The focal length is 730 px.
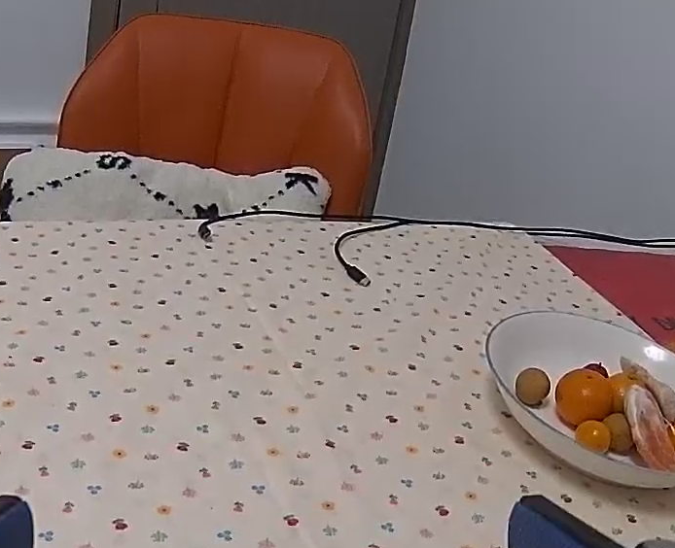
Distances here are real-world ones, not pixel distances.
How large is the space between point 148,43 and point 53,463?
856 mm

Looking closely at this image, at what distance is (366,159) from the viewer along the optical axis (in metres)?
1.049

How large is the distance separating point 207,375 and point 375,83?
1694 millimetres

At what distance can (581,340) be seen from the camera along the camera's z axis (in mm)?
563

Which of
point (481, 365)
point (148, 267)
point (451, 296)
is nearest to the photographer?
point (481, 365)

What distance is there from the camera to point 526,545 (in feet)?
0.417

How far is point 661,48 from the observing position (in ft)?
3.927

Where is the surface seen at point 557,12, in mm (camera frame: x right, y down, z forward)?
(479, -568, 1446)

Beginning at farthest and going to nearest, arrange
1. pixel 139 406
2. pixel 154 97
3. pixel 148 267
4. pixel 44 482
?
pixel 154 97, pixel 148 267, pixel 139 406, pixel 44 482

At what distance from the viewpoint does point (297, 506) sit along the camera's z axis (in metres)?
0.372

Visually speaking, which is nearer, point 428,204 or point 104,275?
point 104,275

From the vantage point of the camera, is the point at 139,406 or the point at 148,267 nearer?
the point at 139,406

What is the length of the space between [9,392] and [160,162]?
0.664 metres

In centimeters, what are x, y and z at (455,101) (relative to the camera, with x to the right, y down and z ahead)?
(30.4, -44.1, 180.4)

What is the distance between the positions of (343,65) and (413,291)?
0.545 metres

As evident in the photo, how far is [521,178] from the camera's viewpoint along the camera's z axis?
5.172ft

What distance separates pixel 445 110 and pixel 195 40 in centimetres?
90.0

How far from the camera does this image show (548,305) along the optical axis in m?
0.682

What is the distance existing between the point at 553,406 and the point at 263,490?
0.775ft

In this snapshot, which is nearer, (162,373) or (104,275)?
(162,373)

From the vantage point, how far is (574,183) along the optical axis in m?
1.425

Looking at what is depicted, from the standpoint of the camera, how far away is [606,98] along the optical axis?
133.2cm

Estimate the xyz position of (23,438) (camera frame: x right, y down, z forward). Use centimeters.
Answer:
(-17.5, 9.1, 37.1)
